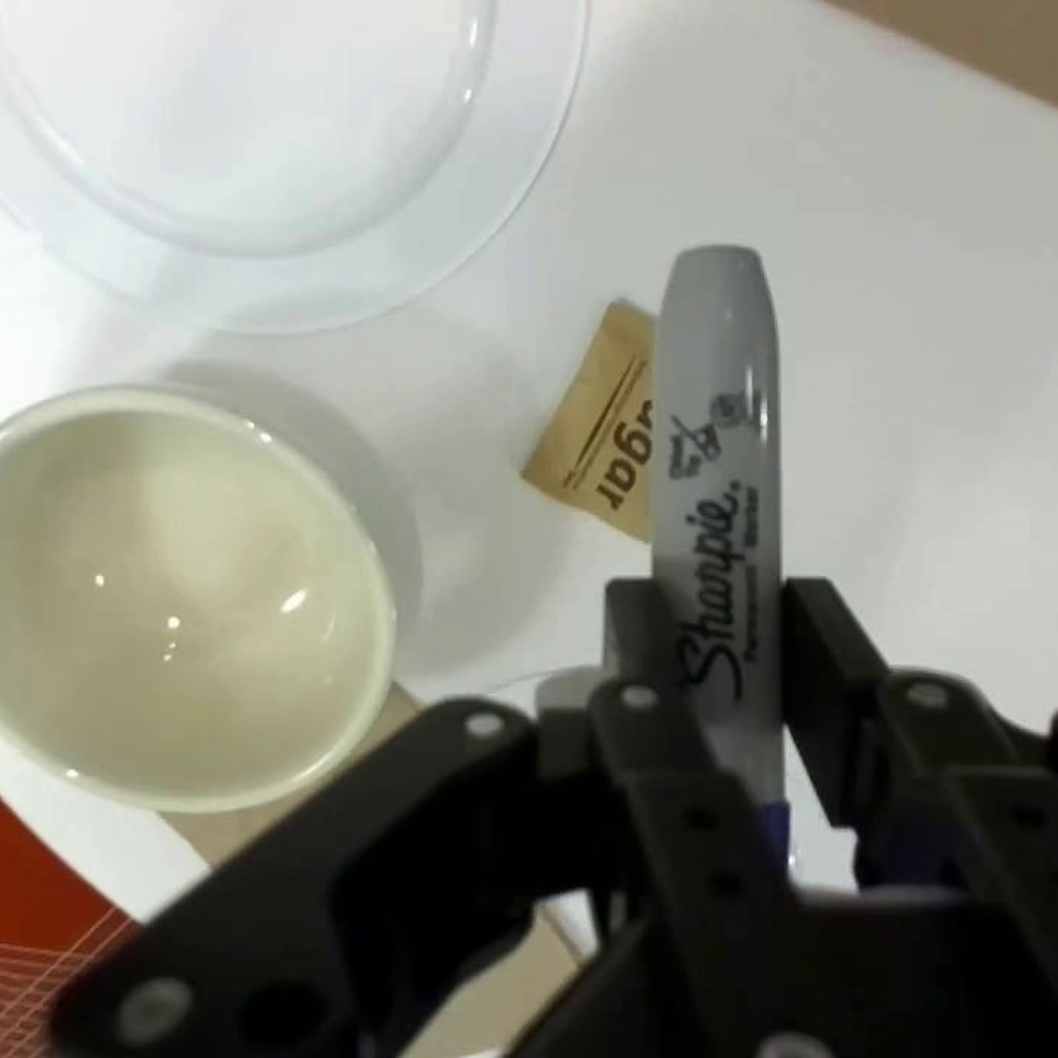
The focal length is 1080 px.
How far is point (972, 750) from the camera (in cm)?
11.6
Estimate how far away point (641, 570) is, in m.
0.351
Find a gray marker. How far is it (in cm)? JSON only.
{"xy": [719, 347], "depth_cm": 16.8}
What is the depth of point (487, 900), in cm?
12.1
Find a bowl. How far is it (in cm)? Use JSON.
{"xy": [163, 600], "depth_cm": 34.8}
